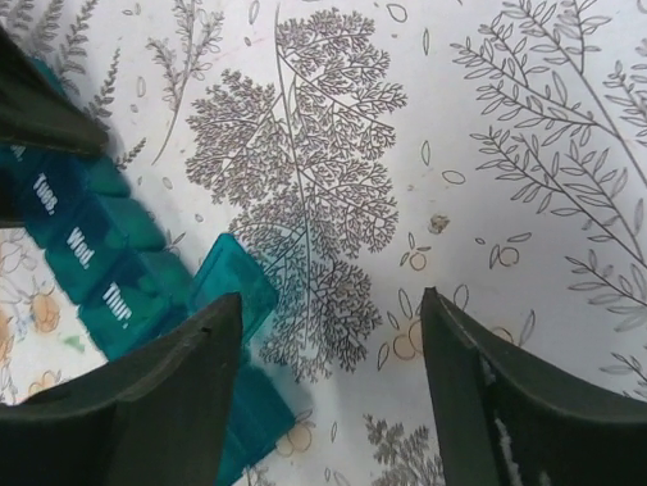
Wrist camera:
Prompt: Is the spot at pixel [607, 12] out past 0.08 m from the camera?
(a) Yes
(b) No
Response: (a) Yes

